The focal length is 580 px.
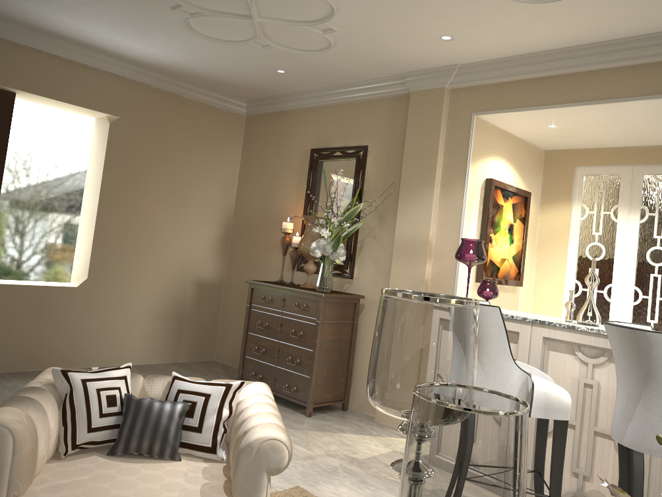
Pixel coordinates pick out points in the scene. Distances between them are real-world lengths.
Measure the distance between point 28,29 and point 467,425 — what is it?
4139mm

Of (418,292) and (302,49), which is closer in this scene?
(418,292)

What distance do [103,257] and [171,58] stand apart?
1603 millimetres

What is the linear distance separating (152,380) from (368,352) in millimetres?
2228

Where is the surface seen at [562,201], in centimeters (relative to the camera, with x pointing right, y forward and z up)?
(174, 438, 35)

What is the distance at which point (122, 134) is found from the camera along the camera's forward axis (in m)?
4.55

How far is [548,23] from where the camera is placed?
116 inches

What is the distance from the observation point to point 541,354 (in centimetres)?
286

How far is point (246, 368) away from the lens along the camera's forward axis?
4.35 m

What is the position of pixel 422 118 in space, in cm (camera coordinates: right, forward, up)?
(63, 393, 88)

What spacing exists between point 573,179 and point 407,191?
1354 mm

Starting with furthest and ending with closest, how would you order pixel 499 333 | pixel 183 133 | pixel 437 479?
pixel 183 133, pixel 499 333, pixel 437 479

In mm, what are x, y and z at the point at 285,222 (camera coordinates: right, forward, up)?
(-383, 4878, 222)

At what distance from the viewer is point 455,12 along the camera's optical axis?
2942 mm

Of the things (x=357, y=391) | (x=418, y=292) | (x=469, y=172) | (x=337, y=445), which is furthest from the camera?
(x=357, y=391)

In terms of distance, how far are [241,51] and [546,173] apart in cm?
246

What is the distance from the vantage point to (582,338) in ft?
8.94

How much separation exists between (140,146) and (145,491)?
3.50 meters

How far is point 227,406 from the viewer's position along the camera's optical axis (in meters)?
2.02

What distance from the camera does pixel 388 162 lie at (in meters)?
4.18

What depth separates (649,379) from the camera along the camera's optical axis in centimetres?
198

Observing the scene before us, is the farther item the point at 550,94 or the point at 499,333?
the point at 550,94

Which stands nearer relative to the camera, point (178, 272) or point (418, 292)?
point (418, 292)
